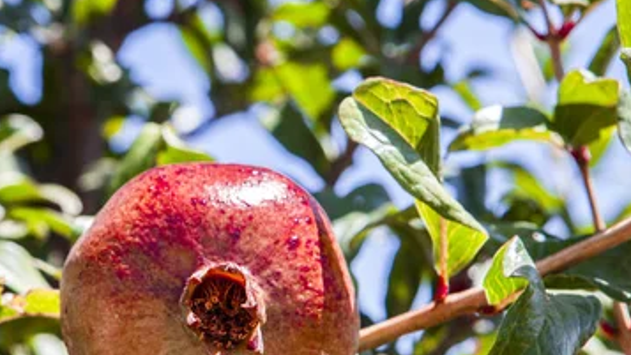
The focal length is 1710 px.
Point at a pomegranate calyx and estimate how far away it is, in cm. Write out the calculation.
Location: (225, 309)
Edge pixels: (209, 264), (237, 348)
Span in the image = √((237 - 209)² + (348 - 264)²) = 89 px
Actual span ≈ 2.2 cm
Distance from the camera = focal length · actual span / span in the image = 1710 · 2.2 / 89 = 42.3 cm
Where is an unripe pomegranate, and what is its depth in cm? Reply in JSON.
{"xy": [207, 315], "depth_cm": 42.7}
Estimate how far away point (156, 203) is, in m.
0.440
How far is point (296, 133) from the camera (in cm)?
71.0
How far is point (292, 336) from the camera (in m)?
0.429
